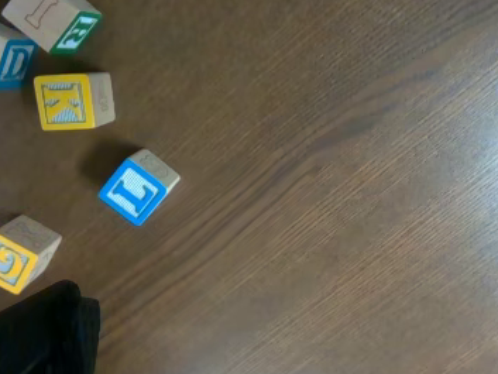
**To spot the cube @ (50, 11) near the beginning of an edge-to-edge sweep of the photo, should the sweep begin at the right or left edge?**
Left

**Hooking the cube @ (50, 11) and towing it rightward across the picture would take it which way, toward the centre or away from the centre?**
Toward the centre

